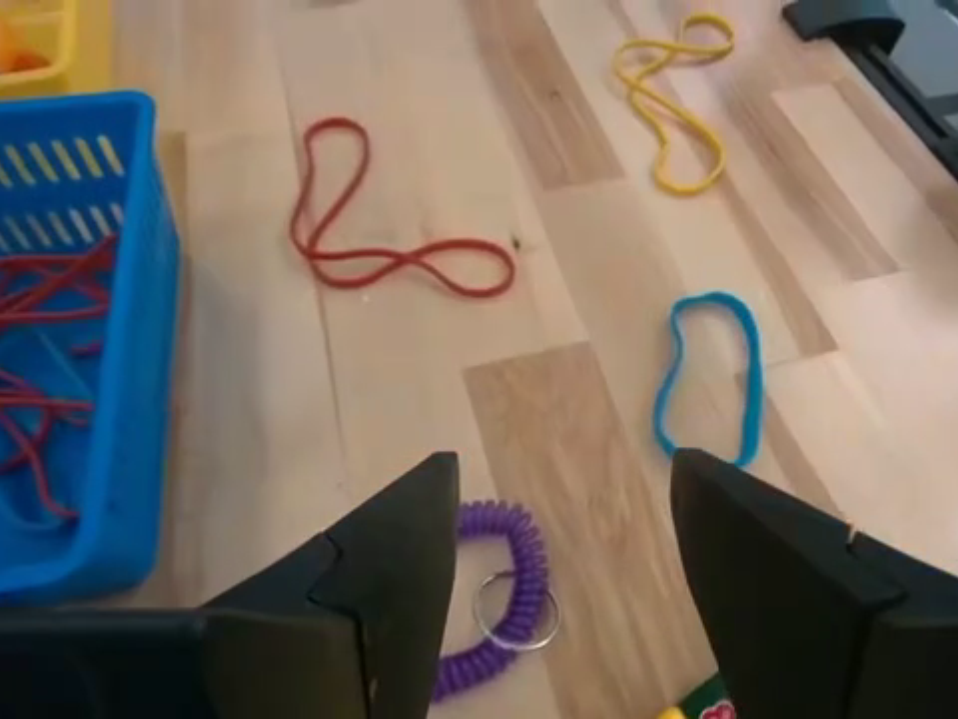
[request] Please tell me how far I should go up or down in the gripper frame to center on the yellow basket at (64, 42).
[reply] Shift 0.083 metres up.
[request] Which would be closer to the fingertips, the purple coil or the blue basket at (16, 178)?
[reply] The purple coil is the nearer one.
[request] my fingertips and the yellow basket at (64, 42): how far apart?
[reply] It's 0.226 metres.
